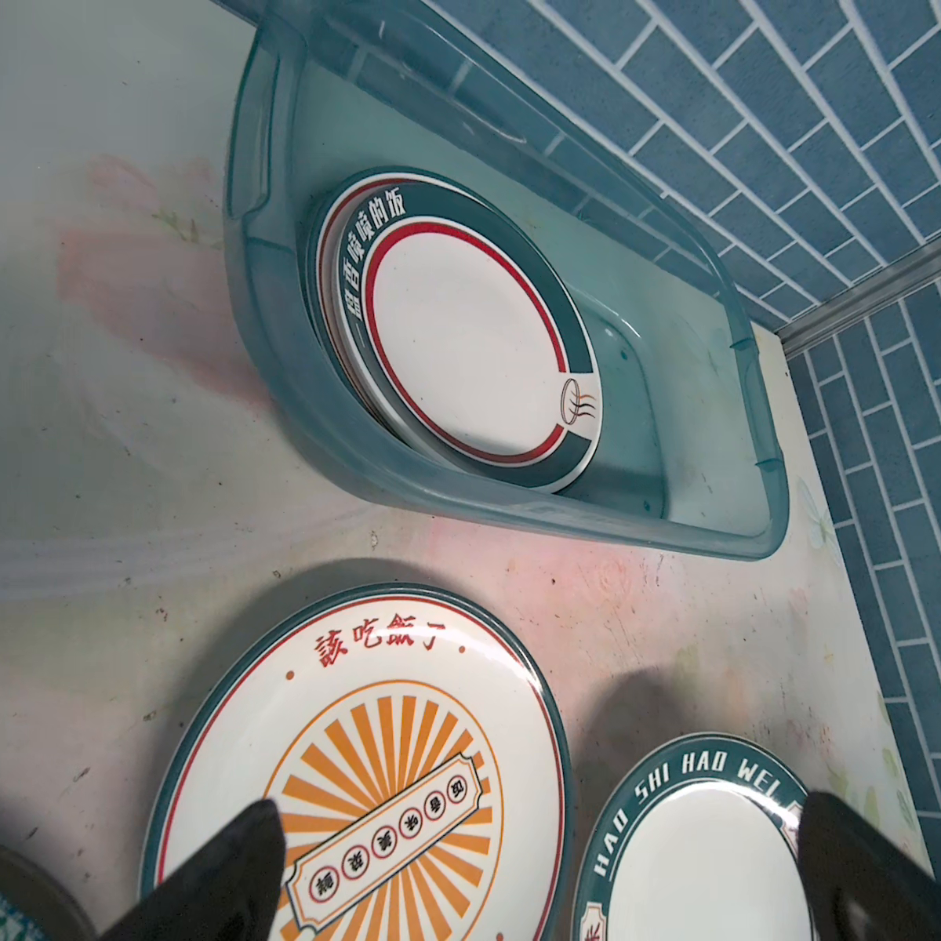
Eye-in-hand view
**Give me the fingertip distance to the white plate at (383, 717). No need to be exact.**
Around 0.16 metres.

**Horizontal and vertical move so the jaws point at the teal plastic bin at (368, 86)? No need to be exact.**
Left 0.11 metres, then up 0.16 metres.

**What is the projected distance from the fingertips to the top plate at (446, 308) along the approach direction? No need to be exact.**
Around 0.26 metres.

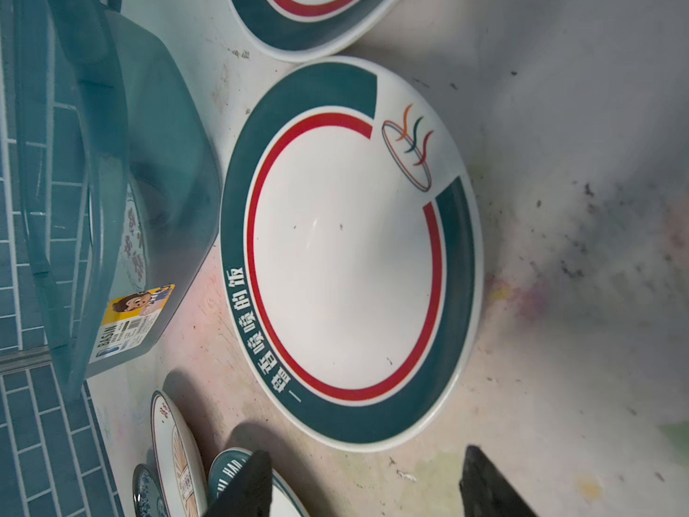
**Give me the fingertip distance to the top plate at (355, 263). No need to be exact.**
Around 0.10 metres.

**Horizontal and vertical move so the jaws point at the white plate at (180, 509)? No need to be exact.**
Left 0.21 metres, then down 0.31 metres.

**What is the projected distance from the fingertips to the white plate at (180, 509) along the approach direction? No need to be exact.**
Around 0.16 metres.

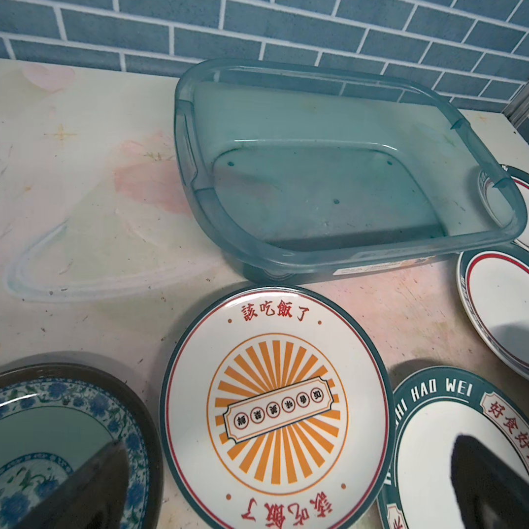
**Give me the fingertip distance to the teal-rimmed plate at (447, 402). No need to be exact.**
Around 0.27 metres.

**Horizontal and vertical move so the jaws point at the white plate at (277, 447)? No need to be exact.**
Left 0.01 metres, then down 0.15 metres.

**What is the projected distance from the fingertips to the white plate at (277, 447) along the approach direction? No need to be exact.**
Around 0.10 metres.

